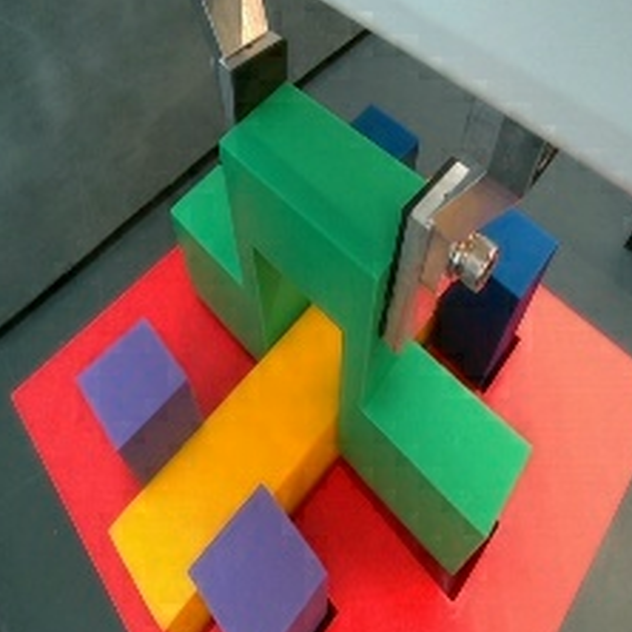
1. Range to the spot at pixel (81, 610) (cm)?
Around 22.0 cm
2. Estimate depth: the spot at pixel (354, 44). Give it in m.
Around 0.447 m
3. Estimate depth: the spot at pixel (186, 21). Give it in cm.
Around 35.2 cm
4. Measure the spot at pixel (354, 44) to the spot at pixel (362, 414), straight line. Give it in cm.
Around 36.2 cm
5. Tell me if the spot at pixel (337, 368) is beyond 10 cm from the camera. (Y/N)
Y
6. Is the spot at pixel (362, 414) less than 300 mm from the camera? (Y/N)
Y
